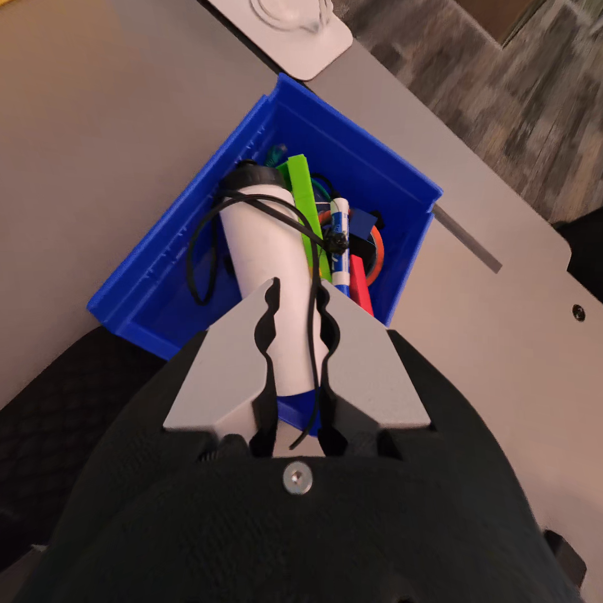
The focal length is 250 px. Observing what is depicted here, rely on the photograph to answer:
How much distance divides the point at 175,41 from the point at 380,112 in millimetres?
315

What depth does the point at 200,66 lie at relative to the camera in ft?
1.141

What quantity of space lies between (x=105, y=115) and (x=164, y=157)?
0.080m

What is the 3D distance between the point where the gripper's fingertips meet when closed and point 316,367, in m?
0.098

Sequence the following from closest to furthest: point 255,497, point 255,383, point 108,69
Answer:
point 255,497, point 255,383, point 108,69

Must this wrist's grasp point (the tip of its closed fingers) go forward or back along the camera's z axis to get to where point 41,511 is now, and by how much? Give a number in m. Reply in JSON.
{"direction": "forward", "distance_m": 0.054}

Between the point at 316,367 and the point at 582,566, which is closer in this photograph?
the point at 316,367

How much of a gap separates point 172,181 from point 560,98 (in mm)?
2999

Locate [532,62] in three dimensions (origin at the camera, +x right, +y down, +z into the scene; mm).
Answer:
(1751, -1815, 1918)

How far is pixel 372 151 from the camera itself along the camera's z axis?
0.916 ft

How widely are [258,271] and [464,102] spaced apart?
2150 millimetres

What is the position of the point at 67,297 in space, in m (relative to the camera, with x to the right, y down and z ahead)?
(-0.238, -0.004, 0.257)

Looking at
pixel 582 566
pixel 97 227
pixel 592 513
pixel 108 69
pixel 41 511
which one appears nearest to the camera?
pixel 41 511

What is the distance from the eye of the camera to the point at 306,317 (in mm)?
226

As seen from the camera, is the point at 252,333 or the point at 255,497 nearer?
the point at 255,497

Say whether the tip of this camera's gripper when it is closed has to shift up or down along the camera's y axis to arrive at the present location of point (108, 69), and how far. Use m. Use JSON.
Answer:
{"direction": "up", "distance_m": 0.275}

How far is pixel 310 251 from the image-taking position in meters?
0.248

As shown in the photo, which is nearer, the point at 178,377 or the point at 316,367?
the point at 178,377

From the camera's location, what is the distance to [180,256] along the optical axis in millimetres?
243

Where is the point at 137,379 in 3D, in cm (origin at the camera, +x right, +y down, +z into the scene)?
(-15.7, 7.5, 24.3)

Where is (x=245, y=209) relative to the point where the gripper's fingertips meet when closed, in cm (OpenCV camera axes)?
(-4.6, -6.5, 6.2)

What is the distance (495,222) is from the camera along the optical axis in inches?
17.41

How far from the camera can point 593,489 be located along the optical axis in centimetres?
41.9

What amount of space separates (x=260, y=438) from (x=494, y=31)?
2.916m

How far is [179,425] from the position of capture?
0.064m

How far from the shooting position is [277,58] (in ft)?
1.246

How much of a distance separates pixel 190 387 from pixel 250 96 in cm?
42.8
